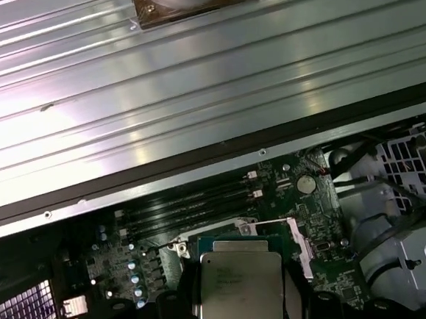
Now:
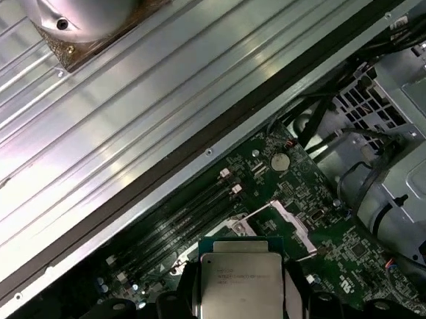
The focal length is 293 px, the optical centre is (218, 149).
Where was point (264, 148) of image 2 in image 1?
[295, 166]
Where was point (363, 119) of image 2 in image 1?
[400, 175]
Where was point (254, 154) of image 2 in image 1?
[284, 168]
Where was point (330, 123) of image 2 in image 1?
[365, 166]
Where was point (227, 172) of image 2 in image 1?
[255, 175]
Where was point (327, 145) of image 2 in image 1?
[354, 186]
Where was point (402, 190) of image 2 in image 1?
[418, 254]
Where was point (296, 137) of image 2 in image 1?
[329, 167]
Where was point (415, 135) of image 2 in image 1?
out of view
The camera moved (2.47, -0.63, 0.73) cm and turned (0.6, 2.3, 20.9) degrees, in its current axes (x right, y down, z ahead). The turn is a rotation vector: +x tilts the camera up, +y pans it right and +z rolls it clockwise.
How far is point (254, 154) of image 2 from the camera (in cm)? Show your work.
In image 1: (284, 168)
Lens distortion: small
Corrected for the turn = (284, 168) rotated by (-0.6, -2.3, -20.9) degrees = (275, 148)
Parallax in x = 275 − 254 = 21 px
Pixels from centre = 275 − 218 = 57 px
Depth = (focal length × move right − pixels from centre × move ahead) / parallax = (293 × 2.47 − 57 × 0.73) / 21 = (723.71 − 41.61) / 21 = 682.1 / 21 = 32.5 cm
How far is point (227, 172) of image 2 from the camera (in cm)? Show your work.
In image 1: (255, 175)
Lens distortion: small
Corrected for the turn = (255, 175) rotated by (-0.6, -2.3, -20.9) degrees = (251, 165)
Parallax in x = 251 − 227 = 24 px
Pixels from centre = 251 − 218 = 33 px
Depth = (focal length × move right − pixels from centre × move ahead) / parallax = (293 × 2.47 − 33 × 0.73) / 24 = (723.71 − 24.09) / 24 = 699.62 / 24 = 29.2 cm
